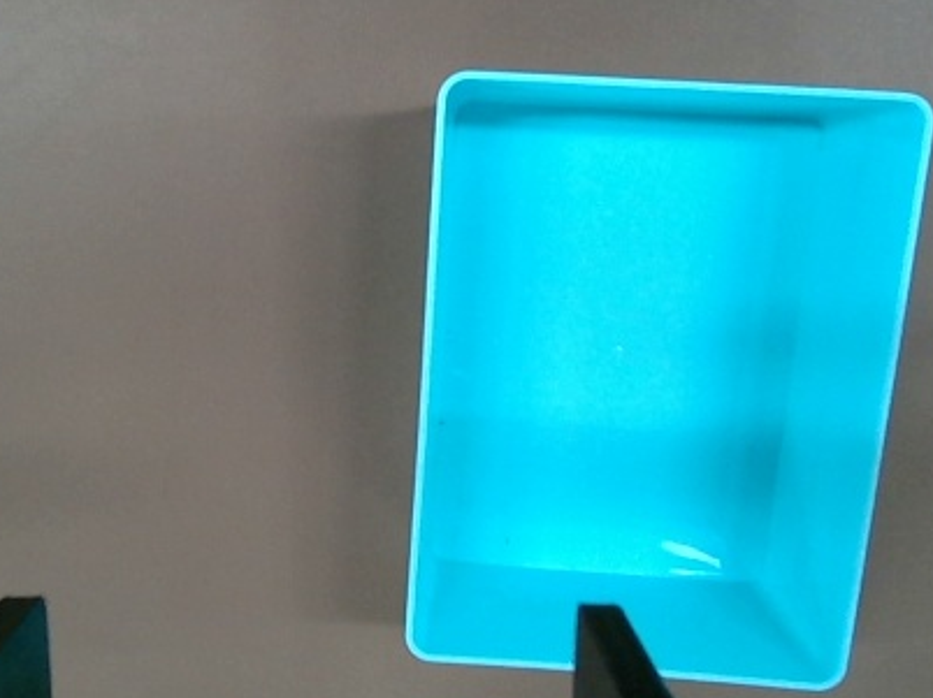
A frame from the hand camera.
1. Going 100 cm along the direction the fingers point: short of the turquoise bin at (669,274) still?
no
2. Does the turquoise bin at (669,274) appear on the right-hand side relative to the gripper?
yes
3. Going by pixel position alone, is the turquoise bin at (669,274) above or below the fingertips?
above
